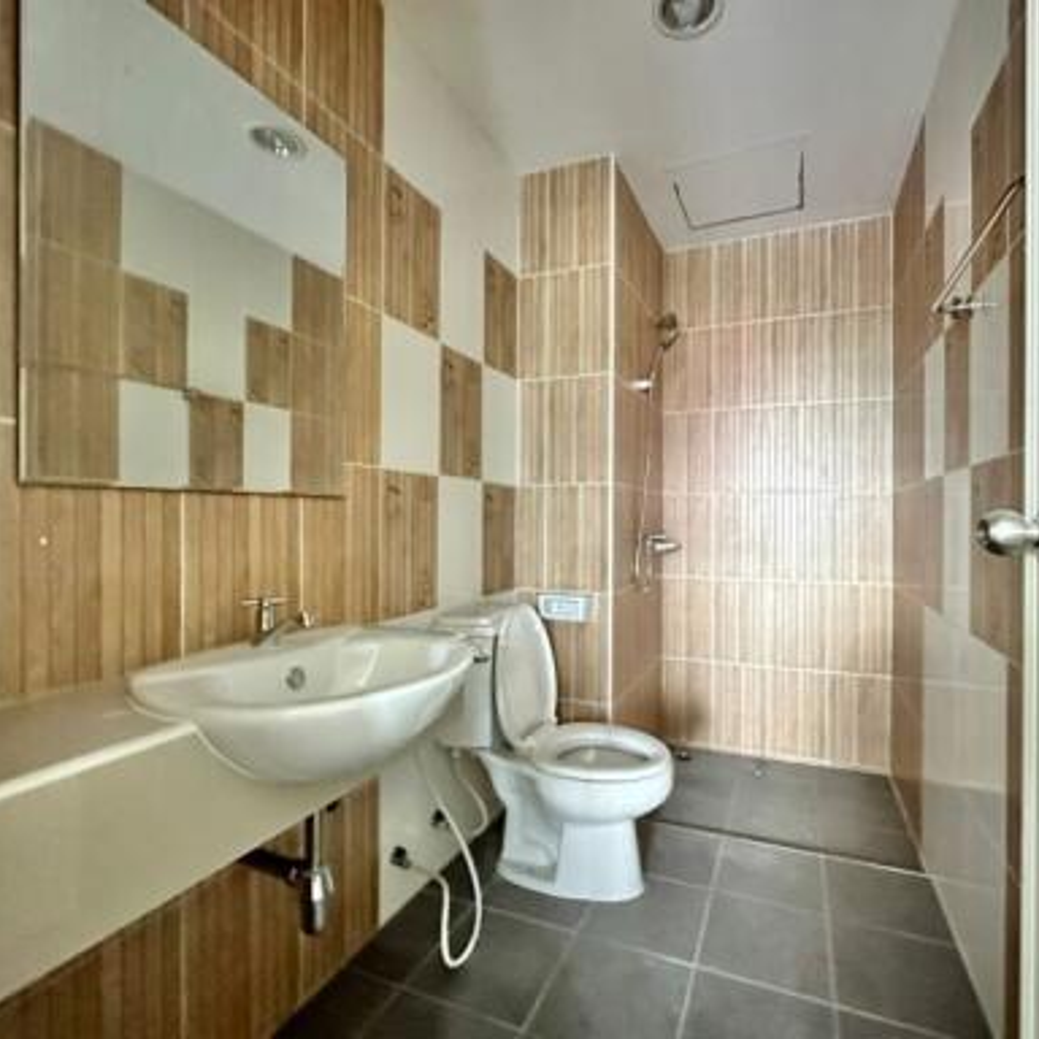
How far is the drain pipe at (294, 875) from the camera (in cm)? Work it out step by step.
Opposite edges: (262, 846), (316, 935)
Actual size ≈ 17.8 cm
Size in the image = √((316 - 262)² + (935 - 846)²) = 104 px
Focal length ≈ 560 px
Distance from the camera = focal length × actual size / size in the image = 560 × 17.8 / 104 = 95.8 cm
